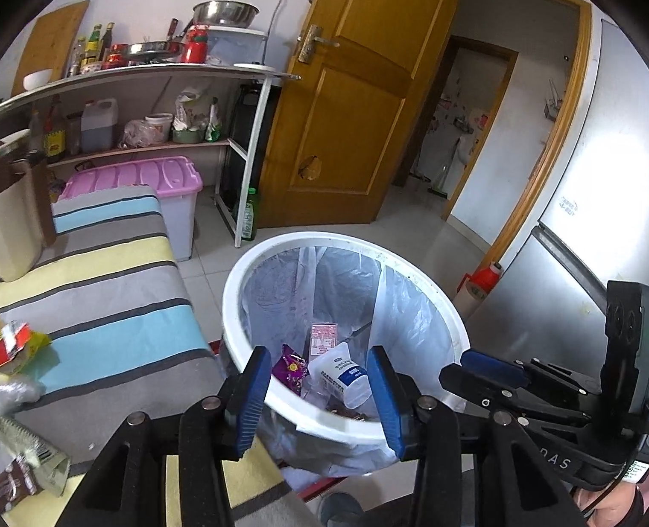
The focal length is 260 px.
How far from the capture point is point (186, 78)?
819mm

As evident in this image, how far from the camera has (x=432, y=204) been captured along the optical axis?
9.046ft

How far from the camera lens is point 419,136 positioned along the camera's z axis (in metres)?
2.557

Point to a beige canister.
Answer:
(8,224)

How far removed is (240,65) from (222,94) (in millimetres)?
443

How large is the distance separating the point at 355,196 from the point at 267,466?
1.443 metres

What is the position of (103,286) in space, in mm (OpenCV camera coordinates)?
(-188, 15, 164)

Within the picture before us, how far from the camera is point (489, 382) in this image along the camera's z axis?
122 mm

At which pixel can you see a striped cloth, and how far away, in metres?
(111, 292), 0.163 metres

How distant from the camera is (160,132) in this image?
31.77 inches

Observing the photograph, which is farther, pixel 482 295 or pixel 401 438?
pixel 482 295

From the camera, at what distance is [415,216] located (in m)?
2.175

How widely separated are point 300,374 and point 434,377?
0.486ft

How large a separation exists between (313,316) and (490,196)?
232.5 centimetres

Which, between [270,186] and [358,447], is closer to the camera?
[358,447]

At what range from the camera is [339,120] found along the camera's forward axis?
1.079m

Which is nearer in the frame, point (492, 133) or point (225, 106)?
point (225, 106)

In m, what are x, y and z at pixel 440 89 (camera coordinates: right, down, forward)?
(1.284, -1.968, 2.250)

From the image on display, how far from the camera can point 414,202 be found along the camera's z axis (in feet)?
8.271
